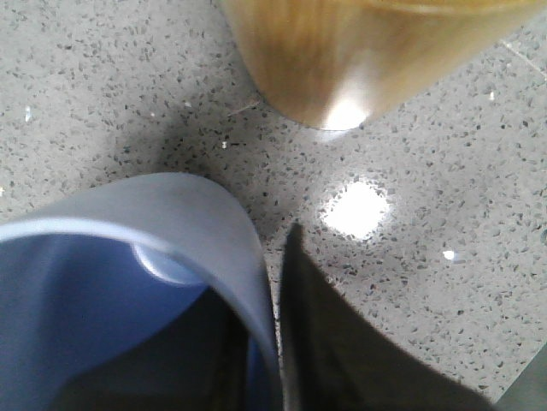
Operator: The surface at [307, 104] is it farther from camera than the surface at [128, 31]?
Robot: no
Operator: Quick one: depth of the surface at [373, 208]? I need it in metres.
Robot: 0.183
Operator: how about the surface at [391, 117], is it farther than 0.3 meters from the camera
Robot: no
